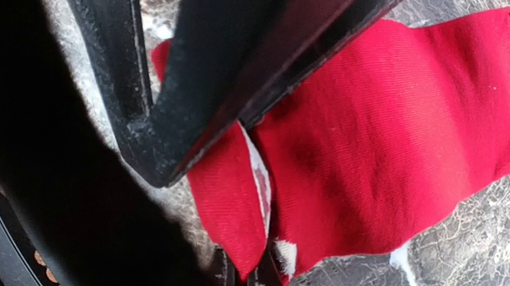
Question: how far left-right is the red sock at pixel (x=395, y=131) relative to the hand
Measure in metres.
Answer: Right 0.056 metres

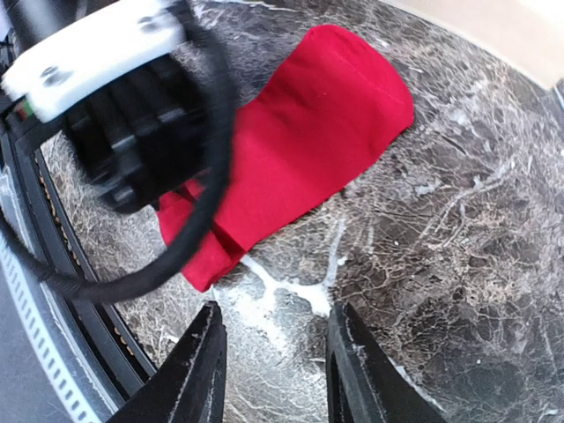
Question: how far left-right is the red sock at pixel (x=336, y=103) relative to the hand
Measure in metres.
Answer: Right 0.034 metres

